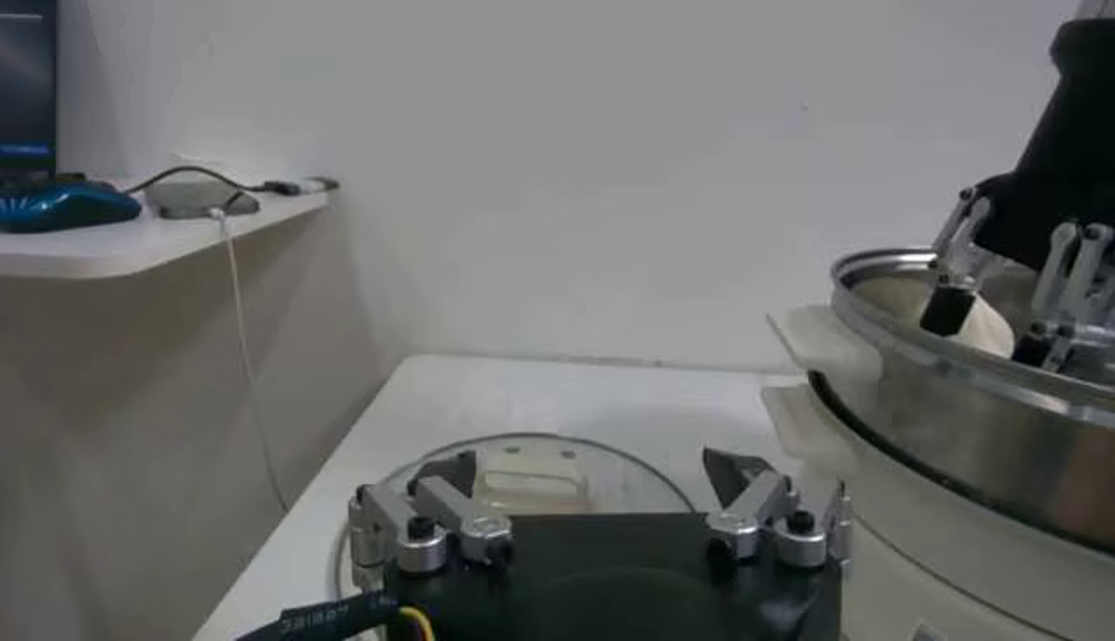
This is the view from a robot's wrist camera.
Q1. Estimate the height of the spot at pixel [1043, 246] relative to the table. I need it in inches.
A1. 10.0 in

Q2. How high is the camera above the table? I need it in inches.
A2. 12.3 in

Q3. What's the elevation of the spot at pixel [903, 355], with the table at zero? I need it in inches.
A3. 7.9 in

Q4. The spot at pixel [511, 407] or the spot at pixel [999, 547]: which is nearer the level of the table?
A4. The spot at pixel [511, 407]

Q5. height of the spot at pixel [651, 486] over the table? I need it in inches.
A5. 0.0 in

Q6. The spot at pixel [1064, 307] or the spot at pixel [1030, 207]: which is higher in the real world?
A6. The spot at pixel [1030, 207]

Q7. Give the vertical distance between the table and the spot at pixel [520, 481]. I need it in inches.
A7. 2.2 in

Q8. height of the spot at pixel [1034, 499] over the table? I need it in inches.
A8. 6.3 in

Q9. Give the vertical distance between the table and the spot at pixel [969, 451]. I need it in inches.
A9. 6.6 in

